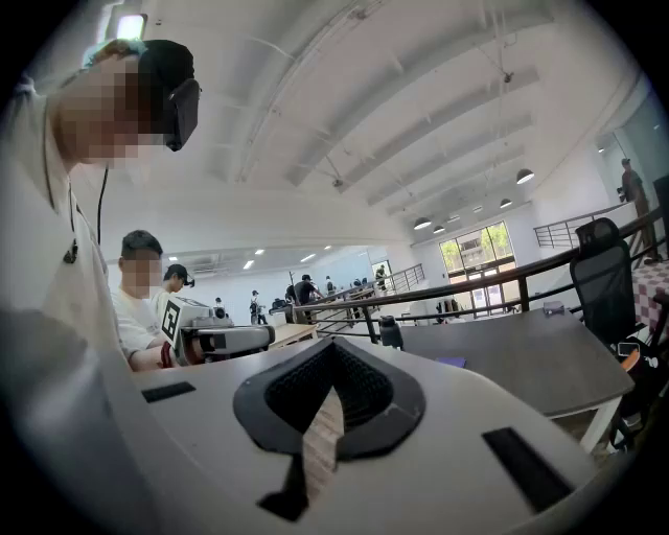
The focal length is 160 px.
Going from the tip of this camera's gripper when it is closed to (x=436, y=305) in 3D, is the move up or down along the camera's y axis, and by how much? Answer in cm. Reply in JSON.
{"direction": "down", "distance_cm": 200.1}

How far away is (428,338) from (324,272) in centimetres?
592.0

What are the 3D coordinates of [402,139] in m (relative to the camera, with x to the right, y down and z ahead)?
(1.471, -2.696, 2.817)

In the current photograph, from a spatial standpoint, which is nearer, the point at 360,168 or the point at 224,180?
the point at 224,180

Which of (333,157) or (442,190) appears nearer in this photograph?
(333,157)

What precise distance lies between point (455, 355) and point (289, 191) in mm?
3681

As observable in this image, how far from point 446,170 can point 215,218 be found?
6.02 m

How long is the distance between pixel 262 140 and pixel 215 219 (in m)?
1.39

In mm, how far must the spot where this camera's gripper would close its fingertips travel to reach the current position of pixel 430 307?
8141

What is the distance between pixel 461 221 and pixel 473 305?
392.8 cm

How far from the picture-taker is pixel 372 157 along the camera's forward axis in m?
3.35

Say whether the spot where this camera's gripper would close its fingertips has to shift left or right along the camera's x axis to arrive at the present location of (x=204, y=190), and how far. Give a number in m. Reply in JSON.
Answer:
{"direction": "left", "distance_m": 2.149}

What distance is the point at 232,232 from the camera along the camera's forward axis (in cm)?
224.6

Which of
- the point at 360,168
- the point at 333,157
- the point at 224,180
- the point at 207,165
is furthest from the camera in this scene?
the point at 360,168

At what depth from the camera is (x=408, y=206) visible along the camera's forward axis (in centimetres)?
567.8

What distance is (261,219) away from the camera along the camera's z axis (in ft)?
8.74

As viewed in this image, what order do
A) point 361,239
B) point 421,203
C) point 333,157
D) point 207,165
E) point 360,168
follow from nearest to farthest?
point 207,165 < point 333,157 < point 360,168 < point 361,239 < point 421,203

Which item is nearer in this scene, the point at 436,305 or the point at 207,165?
the point at 207,165

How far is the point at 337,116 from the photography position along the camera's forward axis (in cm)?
206.6

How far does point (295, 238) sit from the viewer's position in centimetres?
308.7

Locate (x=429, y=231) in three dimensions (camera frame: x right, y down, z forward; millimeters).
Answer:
(4322, -1423, 6681)

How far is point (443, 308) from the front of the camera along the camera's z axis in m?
6.49

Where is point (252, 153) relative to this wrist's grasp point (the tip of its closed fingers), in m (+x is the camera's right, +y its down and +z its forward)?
(-1.257, -1.704, 1.850)

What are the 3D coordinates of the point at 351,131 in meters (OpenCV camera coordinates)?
(0.261, -2.175, 2.184)

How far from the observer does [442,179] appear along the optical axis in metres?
4.39

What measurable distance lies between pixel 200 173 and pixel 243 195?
2.790ft

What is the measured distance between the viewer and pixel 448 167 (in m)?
3.77
